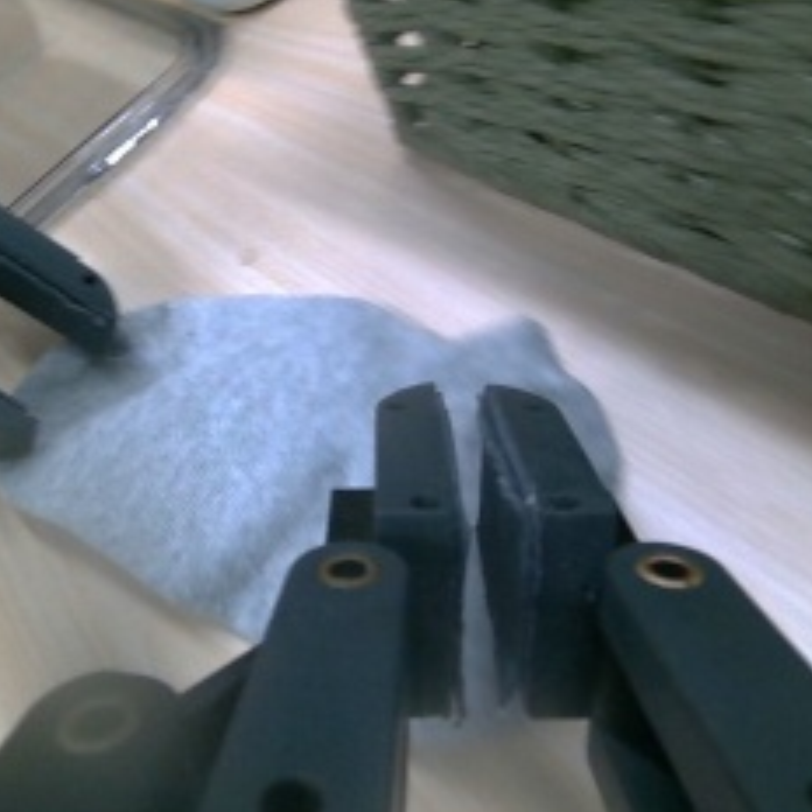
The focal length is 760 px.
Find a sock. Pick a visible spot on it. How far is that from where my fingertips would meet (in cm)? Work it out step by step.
Where the fingertips would meet: at (453, 458), depth: about 11.2 cm
Sock: at (232, 418), depth: about 16.7 cm
Forward = object depth - fingertip depth = 16.7 - 11.2 = 5.5 cm
Right of the fingertips: about -4.4 cm
Down from the fingertips: about -0.5 cm
Total distance = sqrt(forward^2 + right^2 + down^2) = sqrt(5.5^2 + (-4.4)^2 + (-0.5)^2) = 7.1 cm
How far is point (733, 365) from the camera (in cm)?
14.8
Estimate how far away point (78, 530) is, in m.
0.171
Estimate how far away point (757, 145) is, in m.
0.125
